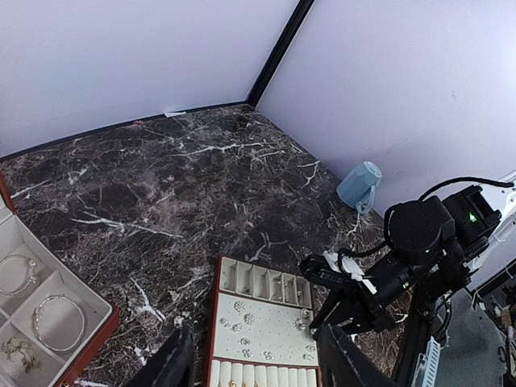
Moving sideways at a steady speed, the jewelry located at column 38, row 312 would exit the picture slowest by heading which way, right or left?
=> right
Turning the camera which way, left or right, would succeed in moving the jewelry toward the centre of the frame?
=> left
